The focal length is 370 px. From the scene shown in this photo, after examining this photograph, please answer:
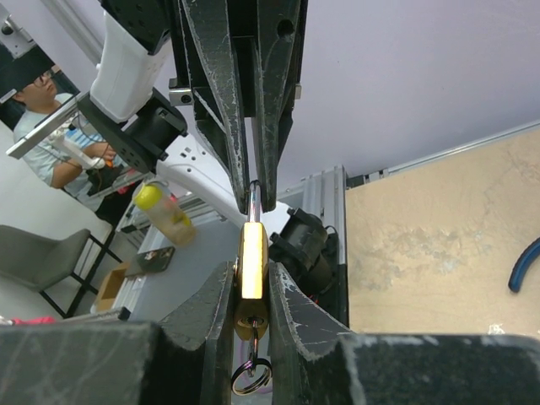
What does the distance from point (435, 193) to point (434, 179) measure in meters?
0.037

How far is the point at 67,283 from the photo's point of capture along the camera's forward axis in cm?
246.6

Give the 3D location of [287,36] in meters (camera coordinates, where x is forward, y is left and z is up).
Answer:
(0.168, -0.008, 0.076)

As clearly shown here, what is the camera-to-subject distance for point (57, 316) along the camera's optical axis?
236.9 cm

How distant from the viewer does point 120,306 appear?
2.786 feet

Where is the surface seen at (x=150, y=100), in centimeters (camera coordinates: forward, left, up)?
(49.5, 16.3, 13.8)

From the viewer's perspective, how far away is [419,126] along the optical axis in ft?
2.349

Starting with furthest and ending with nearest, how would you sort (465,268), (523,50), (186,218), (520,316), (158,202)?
1. (186,218)
2. (158,202)
3. (523,50)
4. (465,268)
5. (520,316)

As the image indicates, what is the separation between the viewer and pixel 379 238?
0.621 m

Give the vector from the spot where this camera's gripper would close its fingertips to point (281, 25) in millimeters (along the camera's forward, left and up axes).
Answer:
(22, -12, 110)

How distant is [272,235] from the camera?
0.499 meters

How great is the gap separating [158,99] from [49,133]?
2.734 ft

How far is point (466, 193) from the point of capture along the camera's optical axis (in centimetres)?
59.4

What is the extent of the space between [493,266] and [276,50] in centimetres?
46.1

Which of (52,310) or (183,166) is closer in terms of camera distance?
(183,166)

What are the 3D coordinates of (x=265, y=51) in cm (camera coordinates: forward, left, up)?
(16.6, 0.2, 6.8)

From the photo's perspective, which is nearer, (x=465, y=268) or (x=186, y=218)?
(x=465, y=268)

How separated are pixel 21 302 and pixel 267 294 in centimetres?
268.2

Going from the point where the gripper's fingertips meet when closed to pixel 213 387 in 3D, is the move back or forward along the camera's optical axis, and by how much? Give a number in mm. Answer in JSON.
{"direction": "back", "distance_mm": 91}

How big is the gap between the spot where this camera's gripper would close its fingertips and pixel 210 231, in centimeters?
75.4

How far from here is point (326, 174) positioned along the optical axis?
809 millimetres

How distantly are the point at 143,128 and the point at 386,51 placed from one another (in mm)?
426

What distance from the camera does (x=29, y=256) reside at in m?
2.242

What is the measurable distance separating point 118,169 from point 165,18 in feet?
4.926

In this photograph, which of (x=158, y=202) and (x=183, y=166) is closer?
(x=183, y=166)

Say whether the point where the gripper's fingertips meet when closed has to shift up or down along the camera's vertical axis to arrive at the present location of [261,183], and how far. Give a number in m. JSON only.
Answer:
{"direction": "up", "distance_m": 0.037}

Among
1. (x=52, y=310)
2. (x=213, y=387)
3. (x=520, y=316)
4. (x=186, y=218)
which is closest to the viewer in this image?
(x=213, y=387)
